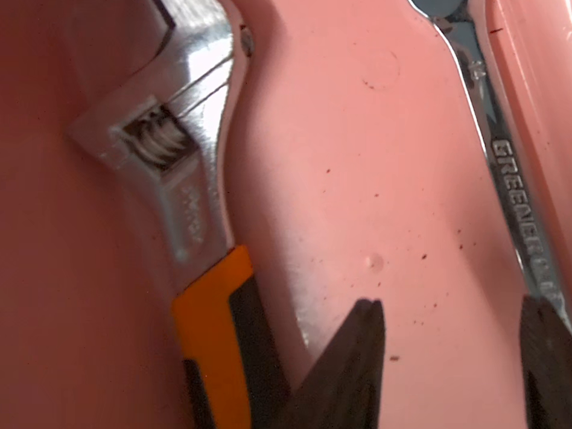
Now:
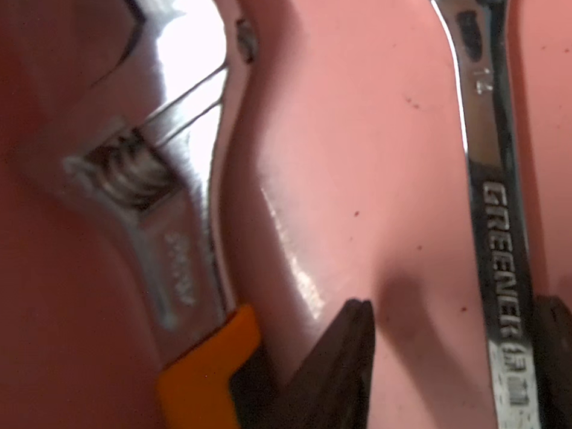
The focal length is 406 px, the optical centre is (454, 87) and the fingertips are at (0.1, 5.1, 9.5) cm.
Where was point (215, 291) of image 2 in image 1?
[218, 232]
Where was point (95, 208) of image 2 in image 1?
[129, 167]
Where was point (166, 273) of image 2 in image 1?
[181, 217]
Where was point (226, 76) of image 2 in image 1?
[232, 65]
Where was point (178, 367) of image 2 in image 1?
[189, 291]
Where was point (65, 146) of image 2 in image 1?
[110, 118]
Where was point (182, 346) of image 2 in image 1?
[192, 274]
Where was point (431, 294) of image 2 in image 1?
[386, 232]
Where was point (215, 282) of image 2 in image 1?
[218, 225]
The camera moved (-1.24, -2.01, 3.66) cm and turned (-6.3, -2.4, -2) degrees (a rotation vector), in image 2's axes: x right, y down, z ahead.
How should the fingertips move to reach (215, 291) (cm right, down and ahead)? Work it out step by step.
Same point in image 1: (218, 232)
Lens distortion: small
With the camera's turn undone = (218, 232) rotated by (6.3, 2.4, 2) degrees = (243, 173)
Parallax in y = 173 - 291 = -118 px
Pixels from centre = 173 - 87 = 86 px
Depth = (focal length × move down - pixels from centre × move ahead) / parallax = (406 × (-2.01) - 86 × 3.66) / (-118) = (-816.06 - 314.76) / (-118) = -1130.82 / (-118) = 9.6 cm
Right of the camera ≈ -5.7 cm
Down from the camera ≈ 4.5 cm
Offset = (right, down, depth) - fingertips = (-5.7, 4.5, 9.6) - (0.1, 5.1, 9.5) = (-5.8, -0.6, 0.1) cm
Would the fingertips close on that exact spot? no
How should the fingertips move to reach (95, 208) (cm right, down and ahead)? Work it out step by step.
Same point in image 1: (129, 167)
Lens distortion: small
With the camera's turn undone = (129, 167) rotated by (6.3, 2.4, 2) degrees = (158, 109)
Parallax in y = 109 - 208 = -99 px
Pixels from centre = 109 - 87 = 22 px
Depth = (focal length × move down - pixels from centre × move ahead) / parallax = (406 × (-2.01) - 22 × 3.66) / (-99) = (-816.06 - 80.52) / (-99) = -896.58 / (-99) = 9.1 cm
Right of the camera ≈ -8.0 cm
Down from the camera ≈ 2.5 cm
Offset = (right, down, depth) - fingertips = (-8.0, 2.5, 9.1) - (0.1, 5.1, 9.5) = (-8.1, -2.6, -0.4) cm
Would the fingertips close on that exact spot? no
